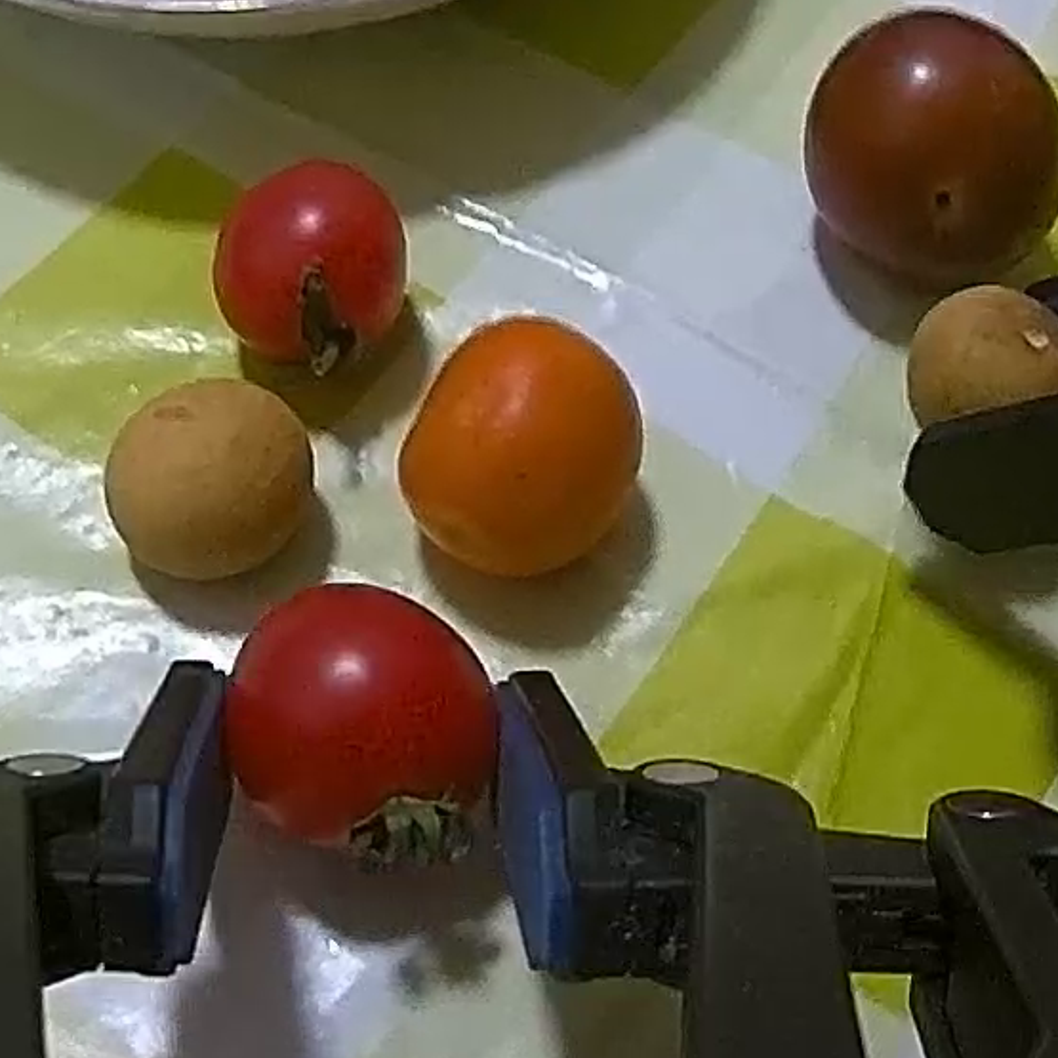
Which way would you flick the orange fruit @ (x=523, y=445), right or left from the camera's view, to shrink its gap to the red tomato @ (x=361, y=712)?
Left.
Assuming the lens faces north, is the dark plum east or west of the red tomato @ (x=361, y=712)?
East.
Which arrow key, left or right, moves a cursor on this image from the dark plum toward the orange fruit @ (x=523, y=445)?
Left.
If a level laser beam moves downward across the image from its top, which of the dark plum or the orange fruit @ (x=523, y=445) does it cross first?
The dark plum.
